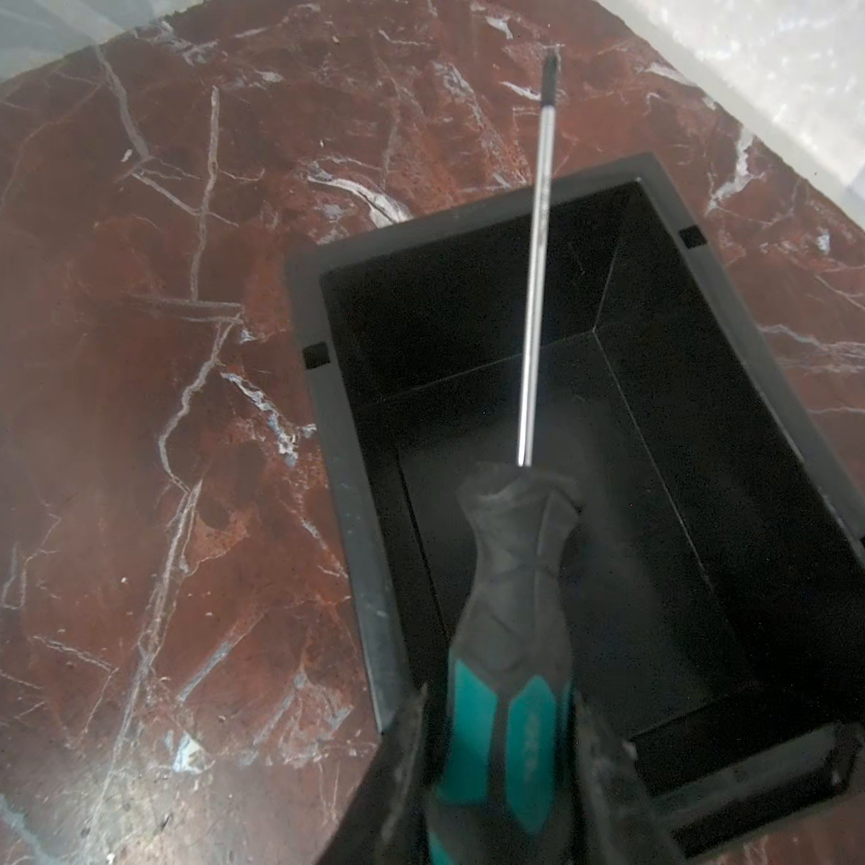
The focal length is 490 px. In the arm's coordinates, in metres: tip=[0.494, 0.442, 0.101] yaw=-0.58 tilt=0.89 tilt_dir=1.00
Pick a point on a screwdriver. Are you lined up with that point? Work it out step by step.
Screwdriver: pixel (499, 797)
Where the gripper would land, going straight down: (490, 712)
Offset right in the picture ≈ 0.002 m
Offset up in the picture ≈ -0.008 m
Picture right, in the arm's axes = (cos(yaw), sin(yaw)) = (cos(-0.58), sin(-0.58)) = (0.836, -0.548)
Picture up, in the arm's axes = (-sin(yaw), cos(yaw)) = (0.548, 0.836)
Move = offset right × picture right + offset up × picture up = 0.002 × (0.836, -0.548) + (-0.008) × (0.548, 0.836) = (-0.003, -0.008) m
Target = tip + move = (0.494, 0.442) + (-0.003, -0.008) = (0.491, 0.434) m
Length of the move = √((-0.003)² + (-0.008)²) = 0.009 m
Lined up (within 0.02 m)? 0.009 < 0.02, so yes
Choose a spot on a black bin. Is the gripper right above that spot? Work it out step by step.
Black bin: pixel (750, 614)
Where the gripper would land, going straight down: (490, 712)
Offset right in the picture ≈ 0.086 m
Offset up in the picture ≈ 0.022 m
Picture right, in the arm's axes = (cos(yaw), sin(yaw)) = (cos(-0.58), sin(-0.58)) = (0.836, -0.548)
Picture up, in the arm's axes = (-sin(yaw), cos(yaw)) = (0.548, 0.836)
Move = offset right × picture right + offset up × picture up = 0.086 × (0.836, -0.548) + 0.022 × (0.548, 0.836) = (0.084, -0.029) m
Target = tip + move = (0.494, 0.442) + (0.084, -0.029) = (0.578, 0.413) m
Length of the move = √(0.084² + (-0.029)²) = 0.089 m
Lined up (within 0.02 m)? 0.089 ≥ 0.02, so no
